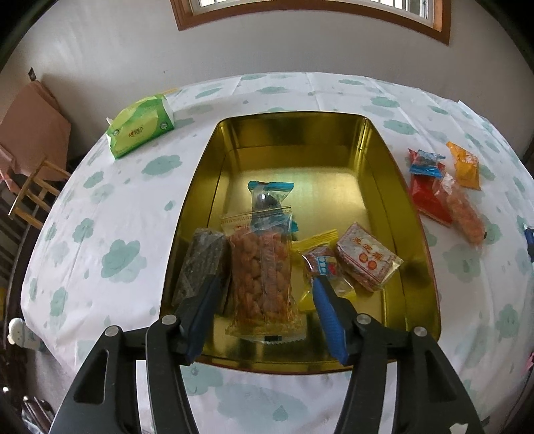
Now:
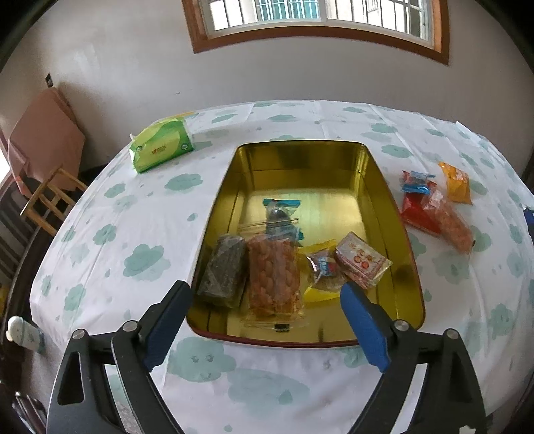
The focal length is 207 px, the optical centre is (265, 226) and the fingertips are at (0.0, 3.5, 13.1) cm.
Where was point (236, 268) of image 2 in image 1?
[214, 273]
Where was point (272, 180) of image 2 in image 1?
[260, 159]
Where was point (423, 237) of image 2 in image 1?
[433, 227]
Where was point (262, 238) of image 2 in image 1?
[247, 232]
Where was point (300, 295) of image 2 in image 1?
[293, 302]
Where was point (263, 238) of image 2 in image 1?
[248, 232]
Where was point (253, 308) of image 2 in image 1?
[238, 319]
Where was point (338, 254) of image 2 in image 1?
[340, 251]
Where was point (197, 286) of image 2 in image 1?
[171, 296]
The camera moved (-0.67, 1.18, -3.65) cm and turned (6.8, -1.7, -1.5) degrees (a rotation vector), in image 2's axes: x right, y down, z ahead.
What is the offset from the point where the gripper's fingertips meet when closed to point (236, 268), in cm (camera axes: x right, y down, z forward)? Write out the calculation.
In image 1: (214, 273)
Lens distortion: small
Corrected for the turn = (214, 273) rotated by (-6.8, 1.7, 1.5) degrees = (217, 298)
Shift in y = 298 - 268 = 30 px
Pixels from centre = 298 - 226 = 72 px
Depth = (focal length * move down - pixels from centre * move ahead) / shift = (207 * 1.18 - 72 * (-3.65)) / 30 = (244.26 - (-262.8)) / 30 = 507.06 / 30 = 16.9 cm
Right of the camera: about -2.5 cm
Down from the camera: about 3.5 cm
Offset = (right, down, depth) - fingertips = (-2.5, 3.5, 16.9) - (0.0, 3.5, 13.1) = (-2.5, 0.0, 3.8) cm
Would closing now pinch that exact spot? no
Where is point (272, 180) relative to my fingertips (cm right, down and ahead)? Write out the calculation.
In image 1: (260, 159)
Lens distortion: small
Corrected for the turn = (260, 159) rotated by (-6.8, 1.7, 1.5) degrees = (268, 185)
Shift in y = 185 - 180 = 5 px, too small to triangulate
Depth by eye: about 28.5 cm
Right of the camera: about 0.9 cm
Down from the camera: about -6.5 cm
Offset = (right, down, depth) - fingertips = (0.9, -6.5, 28.5) - (0.0, 3.5, 13.1) = (0.9, -10.0, 15.4) cm
Would closing now pinch that exact spot? no
